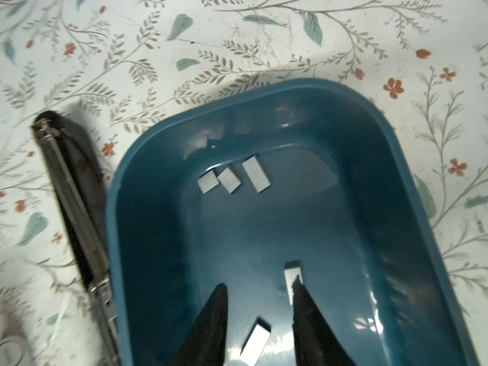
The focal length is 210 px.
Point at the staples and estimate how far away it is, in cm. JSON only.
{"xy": [255, 174], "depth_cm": 17.1}
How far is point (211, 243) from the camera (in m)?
0.169
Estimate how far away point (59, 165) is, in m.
0.163
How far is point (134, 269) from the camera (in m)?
0.119
